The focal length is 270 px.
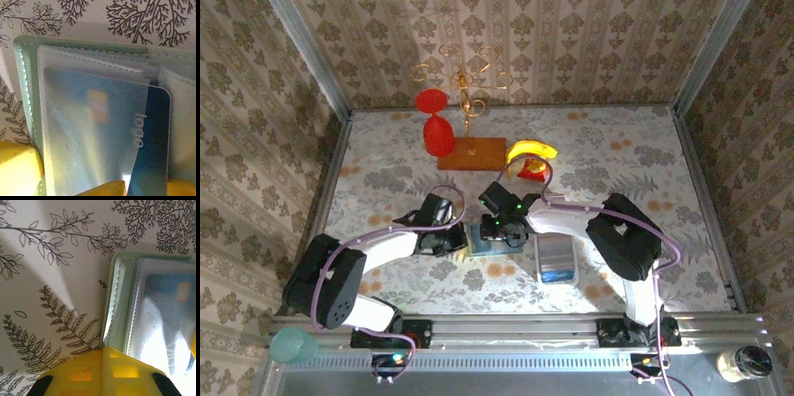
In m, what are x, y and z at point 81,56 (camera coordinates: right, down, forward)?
(-0.006, -0.016, 0.104)

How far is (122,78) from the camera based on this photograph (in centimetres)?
9.5

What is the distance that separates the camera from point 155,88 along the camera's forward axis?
0.086m

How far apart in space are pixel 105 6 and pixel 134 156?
0.057 metres

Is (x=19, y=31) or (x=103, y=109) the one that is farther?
(x=19, y=31)

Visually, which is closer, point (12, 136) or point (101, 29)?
point (101, 29)

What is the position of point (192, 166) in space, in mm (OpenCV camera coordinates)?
(31, 22, 87)

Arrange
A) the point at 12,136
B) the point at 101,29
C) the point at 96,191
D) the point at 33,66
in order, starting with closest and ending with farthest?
the point at 96,191 → the point at 101,29 → the point at 33,66 → the point at 12,136

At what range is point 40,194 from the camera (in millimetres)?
137

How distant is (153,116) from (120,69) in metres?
0.020

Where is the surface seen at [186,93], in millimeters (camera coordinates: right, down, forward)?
(27, -1, 81)

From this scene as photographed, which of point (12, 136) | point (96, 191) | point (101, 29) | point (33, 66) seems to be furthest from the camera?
point (12, 136)

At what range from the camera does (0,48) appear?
139mm

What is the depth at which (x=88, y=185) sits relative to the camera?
11.9cm

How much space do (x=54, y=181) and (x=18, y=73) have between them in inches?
2.09

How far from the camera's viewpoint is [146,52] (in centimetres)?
9.4

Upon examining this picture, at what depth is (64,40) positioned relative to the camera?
0.377ft

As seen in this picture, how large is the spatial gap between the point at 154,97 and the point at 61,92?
4.2 cm

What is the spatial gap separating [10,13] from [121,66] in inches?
2.58

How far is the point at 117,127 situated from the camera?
0.330 ft

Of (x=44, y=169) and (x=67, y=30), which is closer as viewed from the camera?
(x=67, y=30)

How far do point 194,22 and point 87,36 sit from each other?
0.043 metres

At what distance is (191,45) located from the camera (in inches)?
3.44
